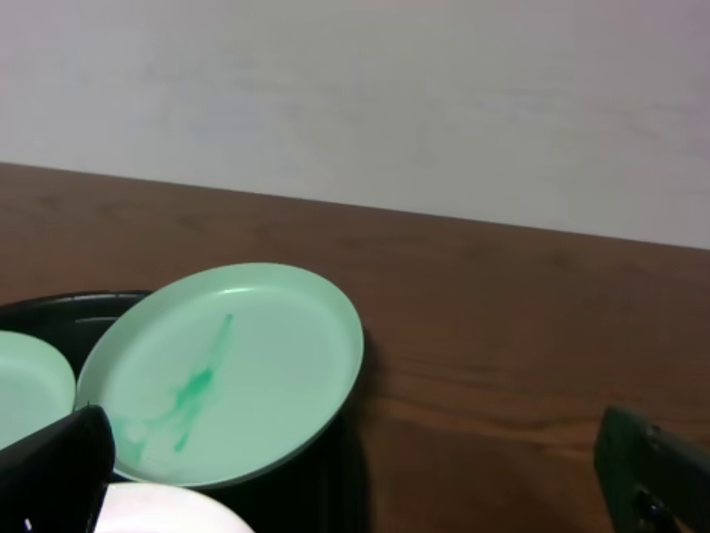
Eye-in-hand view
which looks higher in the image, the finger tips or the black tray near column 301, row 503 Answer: the finger tips
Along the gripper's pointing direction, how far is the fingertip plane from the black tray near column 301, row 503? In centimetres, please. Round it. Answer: ~12 centimetres
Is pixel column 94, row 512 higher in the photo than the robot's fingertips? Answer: no
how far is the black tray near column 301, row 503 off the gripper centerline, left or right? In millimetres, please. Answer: 25 millimetres to the left
